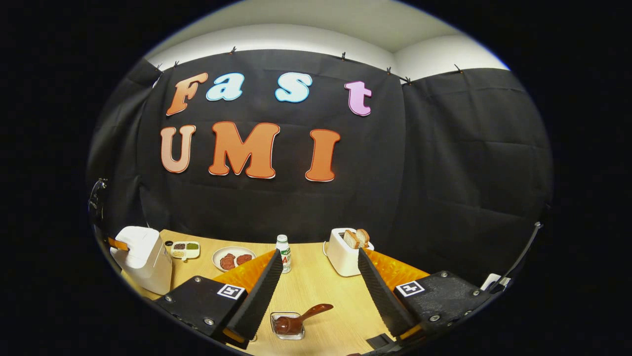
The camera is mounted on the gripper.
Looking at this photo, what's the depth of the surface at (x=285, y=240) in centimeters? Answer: 49.2 centimeters.
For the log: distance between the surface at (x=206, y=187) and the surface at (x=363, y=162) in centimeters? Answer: 88.4 centimeters.
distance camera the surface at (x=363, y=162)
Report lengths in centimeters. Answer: 87.0 centimeters.
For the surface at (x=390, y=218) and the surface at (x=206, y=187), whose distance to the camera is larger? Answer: The surface at (x=390, y=218).
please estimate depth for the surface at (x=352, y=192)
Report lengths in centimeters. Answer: 88.5 centimeters.
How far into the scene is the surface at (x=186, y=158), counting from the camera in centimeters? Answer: 64.8 centimeters.
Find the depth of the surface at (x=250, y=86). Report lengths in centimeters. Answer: 65.2 centimeters.
